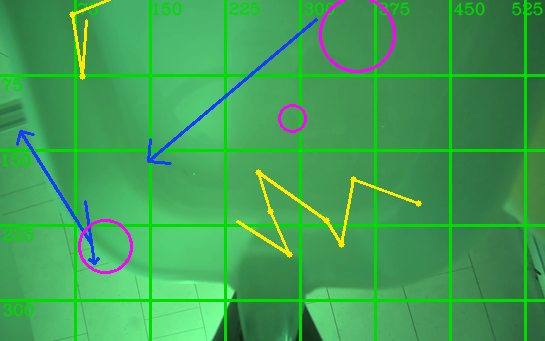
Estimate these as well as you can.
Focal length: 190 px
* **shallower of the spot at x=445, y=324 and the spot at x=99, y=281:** The spot at x=445, y=324.
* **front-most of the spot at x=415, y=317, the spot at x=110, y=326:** The spot at x=415, y=317.
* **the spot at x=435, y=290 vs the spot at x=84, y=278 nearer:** The spot at x=435, y=290.
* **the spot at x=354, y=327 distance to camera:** 338mm.
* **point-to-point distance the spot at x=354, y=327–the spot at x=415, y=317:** 104mm.
